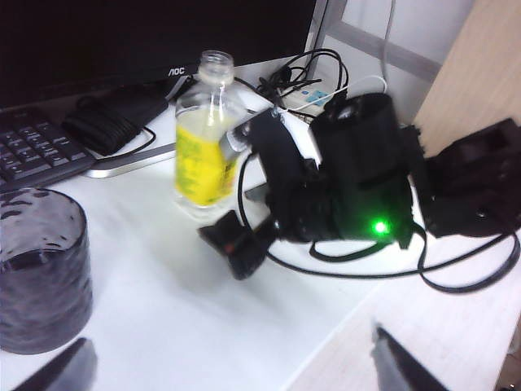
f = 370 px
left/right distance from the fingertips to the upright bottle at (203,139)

5.3 centimeters to the left.

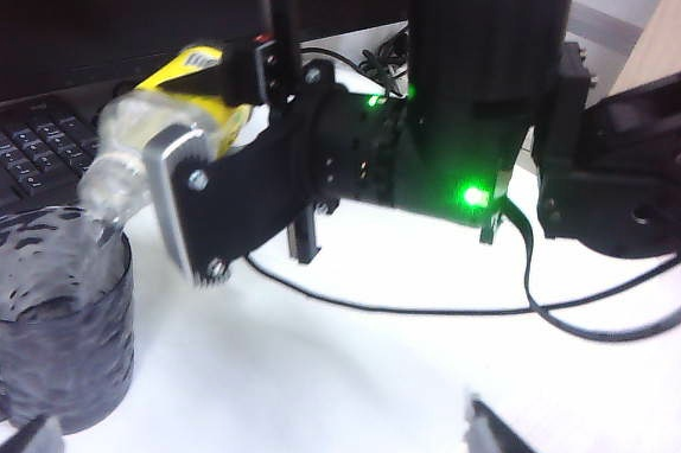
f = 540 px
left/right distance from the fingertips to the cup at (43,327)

10.6 centimeters to the left.

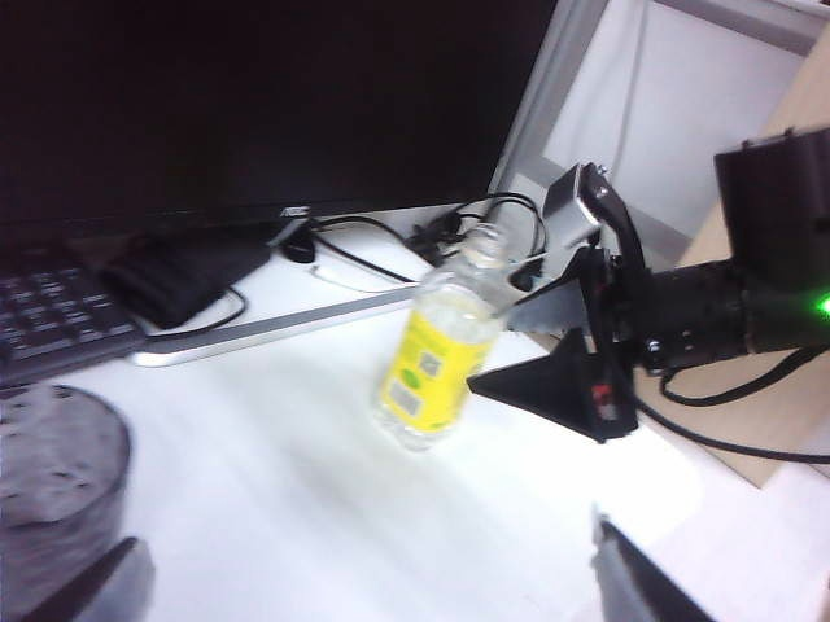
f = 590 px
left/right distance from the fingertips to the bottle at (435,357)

1.3 centimeters to the right.

